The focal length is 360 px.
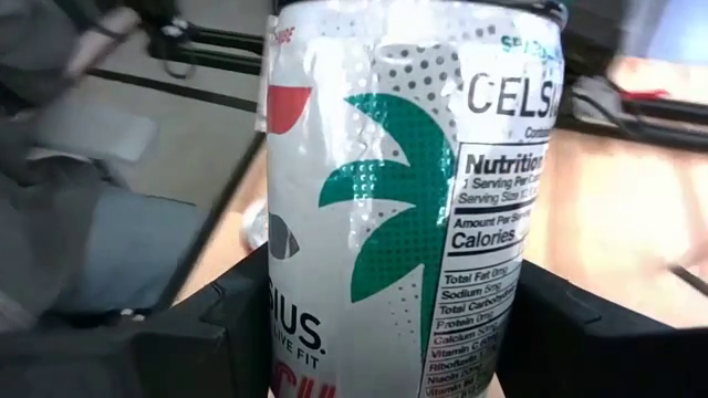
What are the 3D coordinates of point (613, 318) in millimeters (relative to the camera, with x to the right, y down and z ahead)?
(45, 21, 60)

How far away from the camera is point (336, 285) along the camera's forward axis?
0.06 metres

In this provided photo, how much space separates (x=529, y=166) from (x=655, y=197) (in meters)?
0.49

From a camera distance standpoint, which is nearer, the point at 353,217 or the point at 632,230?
the point at 353,217

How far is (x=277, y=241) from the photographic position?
68mm

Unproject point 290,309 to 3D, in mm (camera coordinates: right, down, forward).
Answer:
(-12, 22, 69)

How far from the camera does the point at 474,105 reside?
0.06 meters

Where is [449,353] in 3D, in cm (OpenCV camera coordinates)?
(1.8, 3.0, 6.7)

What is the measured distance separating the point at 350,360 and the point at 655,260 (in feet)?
1.49

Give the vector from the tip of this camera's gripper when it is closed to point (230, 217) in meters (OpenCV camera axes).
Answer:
(-0.157, 0.008, 0.322)

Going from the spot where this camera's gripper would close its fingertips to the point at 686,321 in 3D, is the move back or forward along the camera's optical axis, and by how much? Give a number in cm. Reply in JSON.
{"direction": "forward", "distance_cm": 23.6}

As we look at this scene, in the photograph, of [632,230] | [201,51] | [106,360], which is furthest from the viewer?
[201,51]

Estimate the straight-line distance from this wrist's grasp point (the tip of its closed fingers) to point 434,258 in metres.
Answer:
0.05

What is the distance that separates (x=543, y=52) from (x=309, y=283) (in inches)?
2.21

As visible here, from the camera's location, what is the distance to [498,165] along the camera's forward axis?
60 mm

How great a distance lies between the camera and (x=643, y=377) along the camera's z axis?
0.05 meters

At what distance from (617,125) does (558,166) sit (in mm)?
102

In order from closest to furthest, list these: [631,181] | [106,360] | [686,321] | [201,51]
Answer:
[106,360] → [686,321] → [631,181] → [201,51]

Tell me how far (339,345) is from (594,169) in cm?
49.6

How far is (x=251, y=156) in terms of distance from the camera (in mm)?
484

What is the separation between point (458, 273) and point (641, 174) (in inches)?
20.14

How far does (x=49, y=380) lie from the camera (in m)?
0.03

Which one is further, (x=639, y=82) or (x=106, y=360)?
(x=639, y=82)

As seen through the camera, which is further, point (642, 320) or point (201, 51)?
point (201, 51)

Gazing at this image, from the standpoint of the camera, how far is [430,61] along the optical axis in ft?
0.18

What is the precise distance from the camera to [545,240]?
0.40 m

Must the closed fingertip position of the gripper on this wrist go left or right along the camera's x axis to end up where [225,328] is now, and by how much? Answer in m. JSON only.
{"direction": "left", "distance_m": 0.032}
